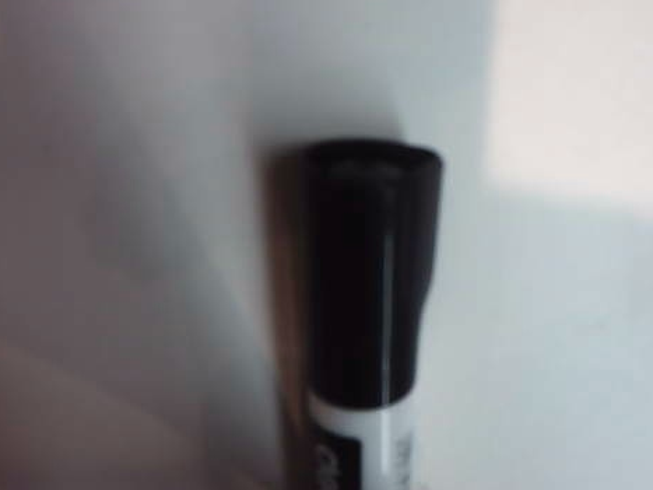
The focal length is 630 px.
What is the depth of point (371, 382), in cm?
7.9
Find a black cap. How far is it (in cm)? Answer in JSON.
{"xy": [374, 189], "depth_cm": 6.8}
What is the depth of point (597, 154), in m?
0.087
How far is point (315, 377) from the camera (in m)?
0.081
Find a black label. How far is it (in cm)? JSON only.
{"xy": [336, 454], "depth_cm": 8.5}
